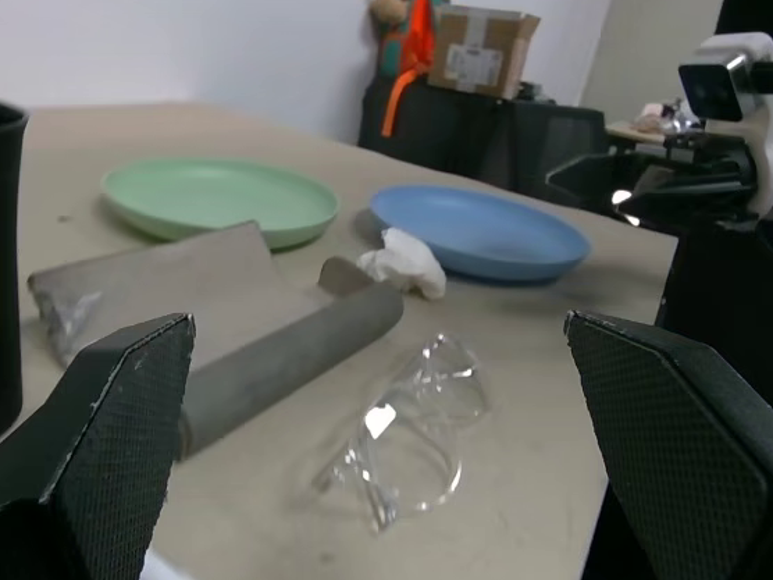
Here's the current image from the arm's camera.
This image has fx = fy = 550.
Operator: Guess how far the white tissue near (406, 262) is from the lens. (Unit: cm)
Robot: 32.4 centimeters
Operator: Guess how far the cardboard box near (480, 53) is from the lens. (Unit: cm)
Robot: 112.3 centimeters
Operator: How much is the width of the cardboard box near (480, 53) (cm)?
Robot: 19.1 centimeters
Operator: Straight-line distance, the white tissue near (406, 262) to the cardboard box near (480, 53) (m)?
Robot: 0.963 meters
